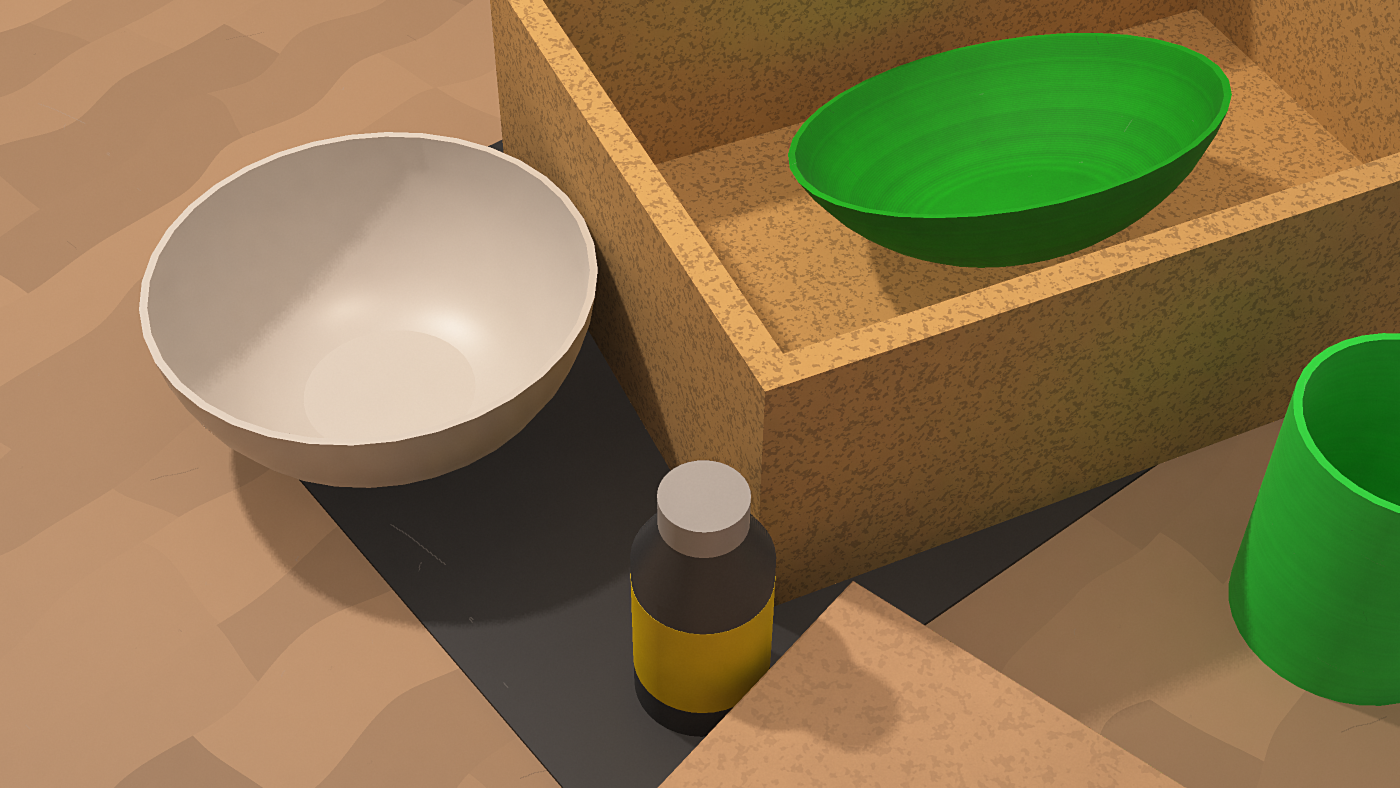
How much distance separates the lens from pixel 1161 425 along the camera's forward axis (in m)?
0.726

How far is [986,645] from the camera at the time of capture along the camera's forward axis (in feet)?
2.253

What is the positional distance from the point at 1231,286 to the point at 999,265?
9.8cm

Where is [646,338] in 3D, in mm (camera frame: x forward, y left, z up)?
(716, 20, 21)

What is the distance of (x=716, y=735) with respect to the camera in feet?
2.030

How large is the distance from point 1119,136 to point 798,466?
0.265 metres

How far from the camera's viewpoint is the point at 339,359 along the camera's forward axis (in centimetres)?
77.6

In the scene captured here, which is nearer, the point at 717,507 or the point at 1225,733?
the point at 717,507

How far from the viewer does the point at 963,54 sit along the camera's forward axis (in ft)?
2.787

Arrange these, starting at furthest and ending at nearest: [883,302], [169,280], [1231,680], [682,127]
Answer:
[682,127] > [883,302] > [169,280] > [1231,680]

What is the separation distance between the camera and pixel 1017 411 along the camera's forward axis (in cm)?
67.6

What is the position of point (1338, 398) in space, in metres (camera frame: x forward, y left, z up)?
(0.669, -0.228, -0.002)

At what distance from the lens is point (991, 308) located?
63.3 cm

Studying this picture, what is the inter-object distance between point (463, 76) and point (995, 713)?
0.446 metres

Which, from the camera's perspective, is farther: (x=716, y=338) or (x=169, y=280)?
(x=169, y=280)

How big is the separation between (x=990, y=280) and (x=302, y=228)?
0.294m

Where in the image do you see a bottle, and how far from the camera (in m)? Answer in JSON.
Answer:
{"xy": [700, 598], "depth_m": 0.604}

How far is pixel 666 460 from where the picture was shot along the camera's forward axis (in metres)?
0.742
